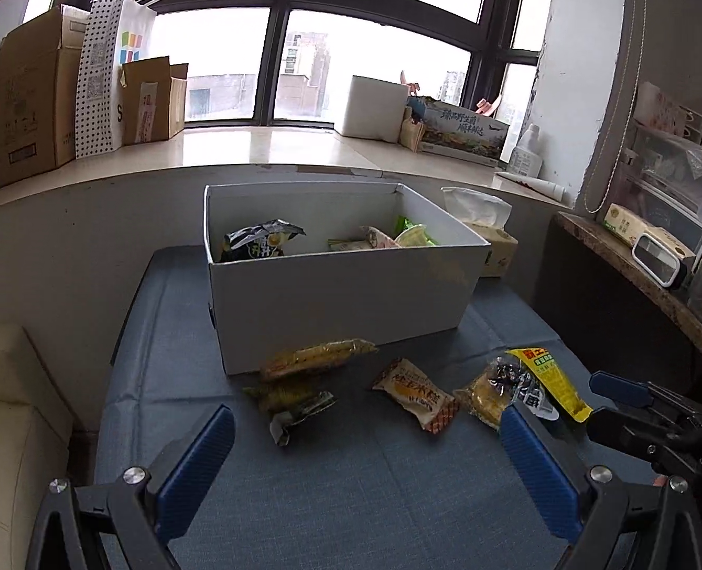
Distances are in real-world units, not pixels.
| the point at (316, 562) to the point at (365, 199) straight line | 0.444 m |
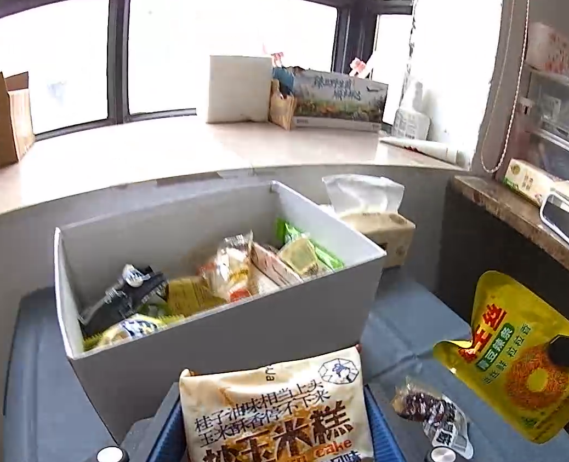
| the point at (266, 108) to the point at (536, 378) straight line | 0.818 m |
